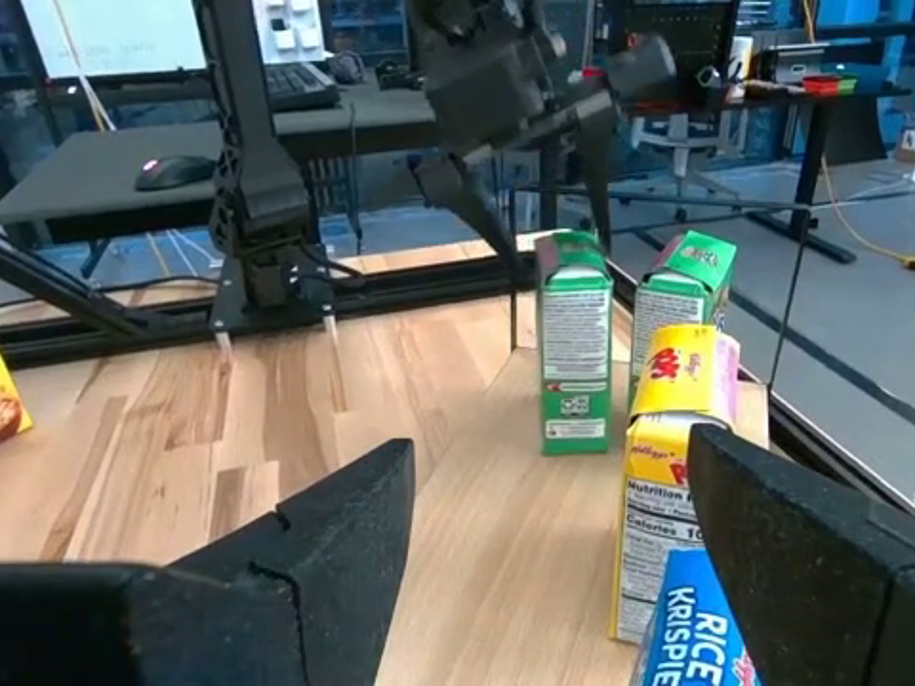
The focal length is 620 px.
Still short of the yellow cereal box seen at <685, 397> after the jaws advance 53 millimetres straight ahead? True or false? True
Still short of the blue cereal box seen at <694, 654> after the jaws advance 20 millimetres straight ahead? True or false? False
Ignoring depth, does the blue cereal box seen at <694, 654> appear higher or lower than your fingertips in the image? Lower
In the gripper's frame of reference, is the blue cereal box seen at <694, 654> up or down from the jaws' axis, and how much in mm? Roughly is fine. down: 57
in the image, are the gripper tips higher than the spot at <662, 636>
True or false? True
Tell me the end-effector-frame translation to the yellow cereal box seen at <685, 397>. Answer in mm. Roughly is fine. right: 58, then down: 41, then forward: 107
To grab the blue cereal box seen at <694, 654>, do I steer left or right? right
